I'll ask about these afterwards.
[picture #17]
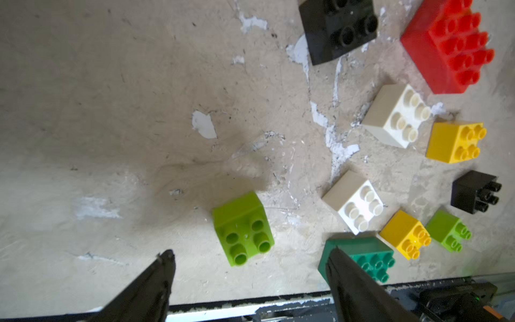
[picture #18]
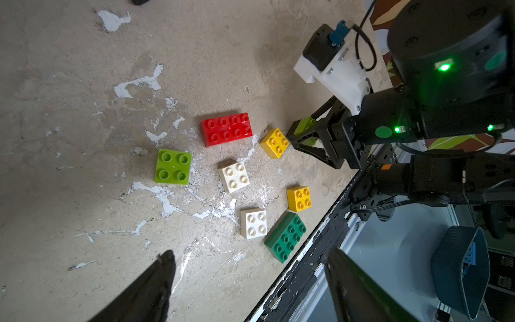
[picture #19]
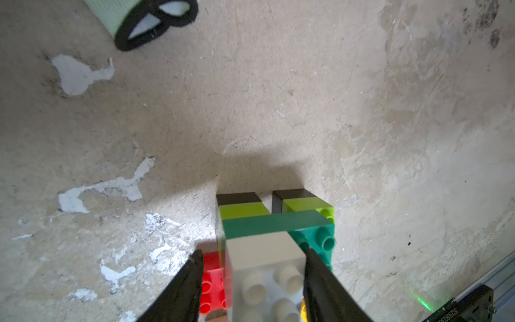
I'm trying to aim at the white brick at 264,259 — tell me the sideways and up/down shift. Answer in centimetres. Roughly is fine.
right: 0; up: 2
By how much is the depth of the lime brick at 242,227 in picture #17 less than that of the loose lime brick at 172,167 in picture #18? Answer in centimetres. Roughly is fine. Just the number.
7
